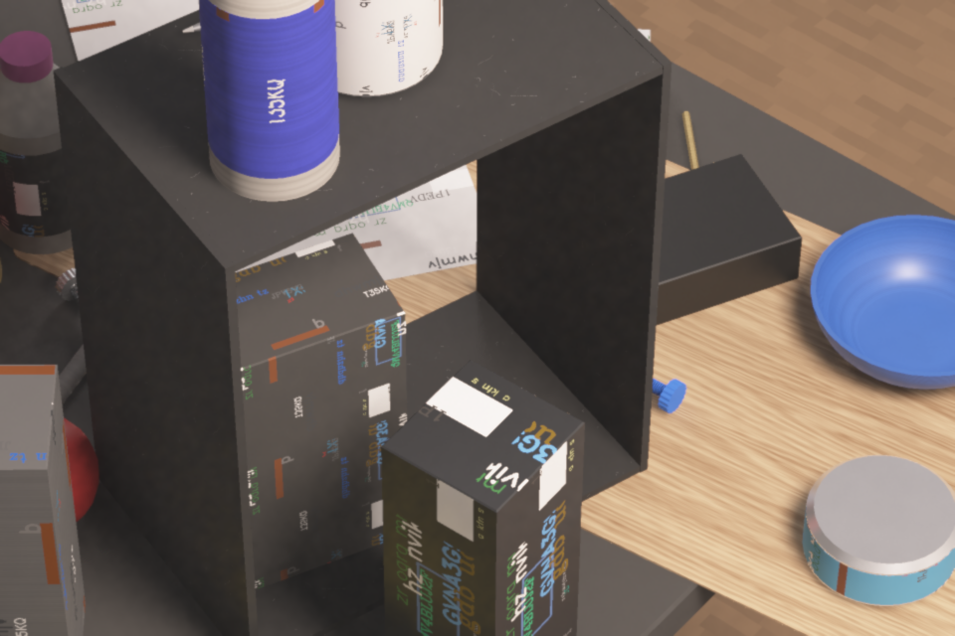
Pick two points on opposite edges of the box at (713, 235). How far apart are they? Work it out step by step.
Actual size ≈ 8.4 cm
Edge pixels: (692, 170), (735, 298)
Size in the image = √((735 − 692)² + (298 − 170)²) = 135 px
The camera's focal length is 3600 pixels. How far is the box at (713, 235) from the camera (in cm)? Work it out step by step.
Distance from the camera = focal length × actual size / size in the image = 3600 × 8.4 / 135 = 224.0 cm
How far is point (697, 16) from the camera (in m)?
3.511
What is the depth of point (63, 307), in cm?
209.8
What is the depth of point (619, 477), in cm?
200.1
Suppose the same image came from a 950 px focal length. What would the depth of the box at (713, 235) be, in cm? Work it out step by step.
Distance from the camera = focal length × actual size / size in the image = 950 × 8.4 / 135 = 59.1 cm
